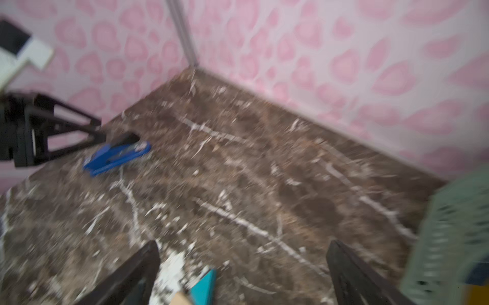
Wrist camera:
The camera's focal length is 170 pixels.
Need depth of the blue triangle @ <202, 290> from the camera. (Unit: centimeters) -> 25.6 cm
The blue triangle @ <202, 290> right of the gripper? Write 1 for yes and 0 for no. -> 0
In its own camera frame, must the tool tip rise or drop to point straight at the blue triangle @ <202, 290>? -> Down
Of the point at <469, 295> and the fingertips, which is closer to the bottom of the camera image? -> The point at <469, 295>
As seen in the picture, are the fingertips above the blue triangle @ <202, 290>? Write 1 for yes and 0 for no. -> 1
